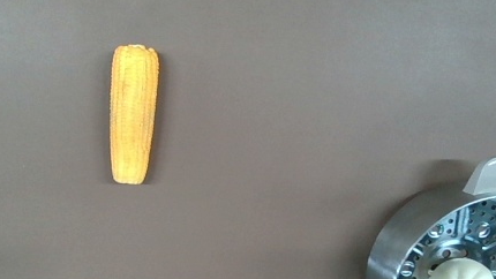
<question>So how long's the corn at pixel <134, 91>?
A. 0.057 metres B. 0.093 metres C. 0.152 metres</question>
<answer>C</answer>
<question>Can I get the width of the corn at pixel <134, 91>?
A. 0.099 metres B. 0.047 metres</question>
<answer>B</answer>
